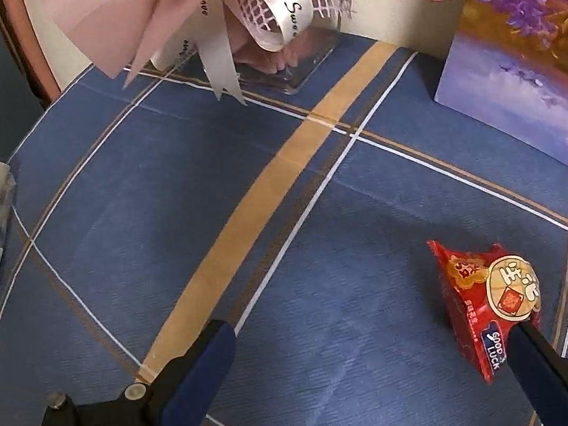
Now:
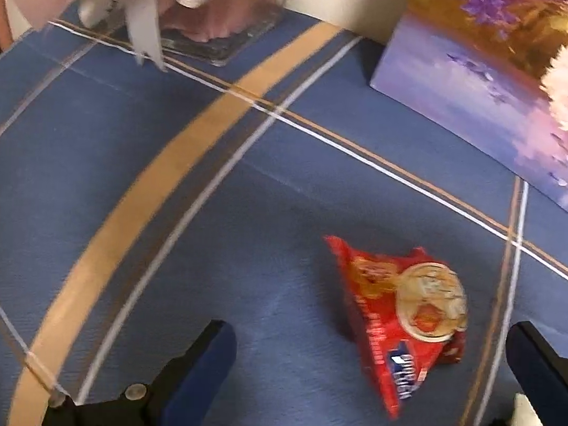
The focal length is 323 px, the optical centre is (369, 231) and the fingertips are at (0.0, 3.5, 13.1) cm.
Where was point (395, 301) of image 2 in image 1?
[485, 289]
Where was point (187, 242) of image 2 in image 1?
[293, 256]
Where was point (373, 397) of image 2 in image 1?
[470, 371]
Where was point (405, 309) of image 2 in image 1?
[493, 295]
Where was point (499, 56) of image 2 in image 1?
[544, 62]
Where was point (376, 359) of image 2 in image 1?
[473, 337]
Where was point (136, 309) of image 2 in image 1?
[251, 318]
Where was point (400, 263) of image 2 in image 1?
[485, 258]
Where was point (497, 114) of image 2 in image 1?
[549, 116]
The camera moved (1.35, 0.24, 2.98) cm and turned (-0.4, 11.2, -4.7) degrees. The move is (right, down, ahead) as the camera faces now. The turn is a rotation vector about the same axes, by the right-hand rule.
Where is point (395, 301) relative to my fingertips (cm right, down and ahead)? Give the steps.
Same point in image 1: (485, 289)
Lens distortion: too large to triangulate
Estimated depth ≈ 12.2 cm
Right of the camera = (x - centre x) * depth / focal length = (395 - 369) * 12.2 / 323 = 1.0 cm
Down from the camera = (y - centre y) * depth / focal length = (301 - 231) * 12.2 / 323 = 2.6 cm
Offset = (right, down, depth) - fingertips = (1.0, 2.6, 12.2) - (0.0, 3.5, 13.1) = (1.0, -0.9, -0.9) cm
Between the fingers? yes
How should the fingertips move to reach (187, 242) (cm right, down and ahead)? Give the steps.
Same point in image 1: (293, 256)
Lens distortion: too large to triangulate
Estimated depth ≈ 15.1 cm
Right of the camera ≈ -9.6 cm
Down from the camera ≈ 0.6 cm
Offset = (right, down, depth) - fingertips = (-9.6, 0.6, 15.1) - (0.0, 3.5, 13.1) = (-9.6, -2.9, 2.0) cm
Between the fingers? no
